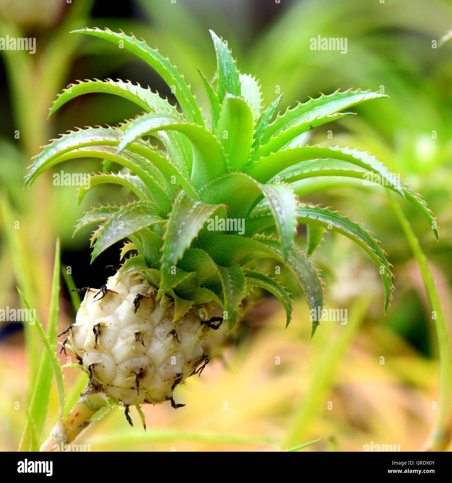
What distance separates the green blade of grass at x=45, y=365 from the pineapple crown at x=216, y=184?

~84 mm

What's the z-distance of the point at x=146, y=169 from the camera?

~193 mm

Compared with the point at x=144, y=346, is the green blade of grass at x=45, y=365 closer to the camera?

no

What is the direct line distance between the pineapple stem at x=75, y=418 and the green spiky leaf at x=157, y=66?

~109 mm

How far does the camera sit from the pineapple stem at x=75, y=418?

~198 mm

